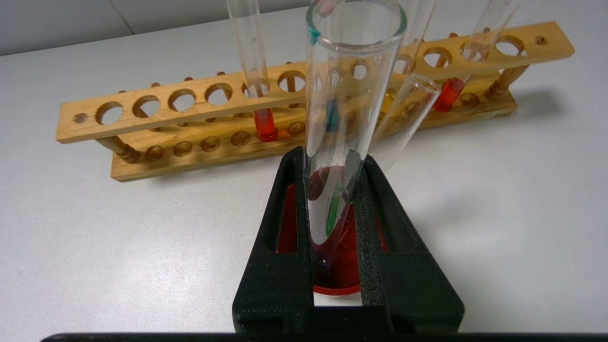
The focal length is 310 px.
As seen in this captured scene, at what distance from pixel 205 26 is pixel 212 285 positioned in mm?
335

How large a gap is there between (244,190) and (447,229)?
19.4cm

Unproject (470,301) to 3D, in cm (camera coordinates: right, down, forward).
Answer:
(13.8, 10.9, 24.9)

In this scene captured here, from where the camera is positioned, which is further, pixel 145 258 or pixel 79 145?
pixel 79 145

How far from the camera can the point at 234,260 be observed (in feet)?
0.909

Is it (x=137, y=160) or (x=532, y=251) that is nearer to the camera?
(x=532, y=251)

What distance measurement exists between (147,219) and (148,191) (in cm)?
3.0

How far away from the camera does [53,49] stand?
417mm

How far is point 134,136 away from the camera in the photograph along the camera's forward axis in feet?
1.061

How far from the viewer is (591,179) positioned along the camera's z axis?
0.285 meters

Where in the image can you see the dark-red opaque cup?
[335, 265]

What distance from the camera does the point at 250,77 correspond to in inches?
8.81

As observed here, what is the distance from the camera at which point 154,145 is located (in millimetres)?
319

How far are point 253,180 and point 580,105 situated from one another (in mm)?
353

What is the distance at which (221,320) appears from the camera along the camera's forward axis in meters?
0.255

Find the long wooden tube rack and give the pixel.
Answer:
(190, 101)

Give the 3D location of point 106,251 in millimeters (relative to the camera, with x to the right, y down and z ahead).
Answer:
(-184, 79, 288)

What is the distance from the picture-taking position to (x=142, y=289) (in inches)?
10.68

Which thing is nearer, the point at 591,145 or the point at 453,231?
the point at 453,231

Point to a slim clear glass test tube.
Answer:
[349, 94]
